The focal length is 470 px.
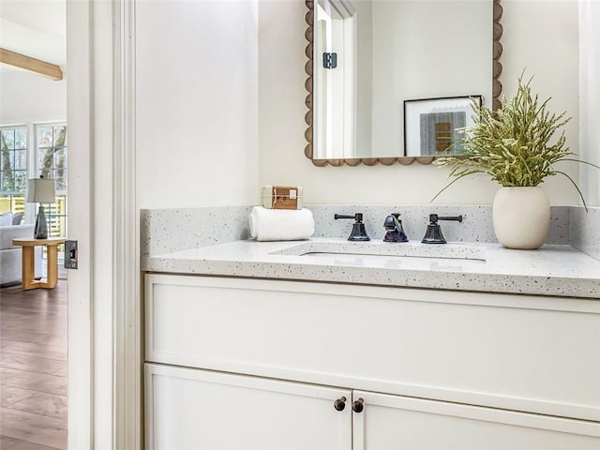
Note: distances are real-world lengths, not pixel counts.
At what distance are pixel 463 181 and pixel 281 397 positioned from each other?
924 mm

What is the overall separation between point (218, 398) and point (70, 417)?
1.22 feet

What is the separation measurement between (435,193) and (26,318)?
331 cm

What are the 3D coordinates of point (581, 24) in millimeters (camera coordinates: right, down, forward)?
(834, -593, 1387)

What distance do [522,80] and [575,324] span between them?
0.91 meters

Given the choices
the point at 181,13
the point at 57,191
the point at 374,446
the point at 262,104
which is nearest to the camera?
the point at 374,446

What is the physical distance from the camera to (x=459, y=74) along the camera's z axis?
151cm

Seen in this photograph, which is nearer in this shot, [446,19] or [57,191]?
[446,19]

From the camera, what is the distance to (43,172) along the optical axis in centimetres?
629

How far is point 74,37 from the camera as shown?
1.09 metres

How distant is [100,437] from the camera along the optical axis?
1111 mm

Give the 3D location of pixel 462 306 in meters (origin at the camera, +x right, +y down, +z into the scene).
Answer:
(0.32, 0.16, 0.92)

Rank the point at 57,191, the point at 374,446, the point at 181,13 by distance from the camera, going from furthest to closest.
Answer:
the point at 57,191 > the point at 181,13 > the point at 374,446

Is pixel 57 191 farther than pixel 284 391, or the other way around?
pixel 57 191

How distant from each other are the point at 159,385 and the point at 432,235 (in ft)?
2.94

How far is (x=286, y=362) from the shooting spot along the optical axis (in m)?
1.04

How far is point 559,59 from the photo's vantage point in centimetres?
143

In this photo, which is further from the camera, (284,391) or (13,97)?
(13,97)

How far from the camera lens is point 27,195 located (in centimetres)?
512

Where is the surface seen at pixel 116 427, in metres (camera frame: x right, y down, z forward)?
(-0.43, 0.48, 1.10)

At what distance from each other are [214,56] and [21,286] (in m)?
4.44

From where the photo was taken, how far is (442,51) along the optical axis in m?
1.52

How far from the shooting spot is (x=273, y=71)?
1.76 meters
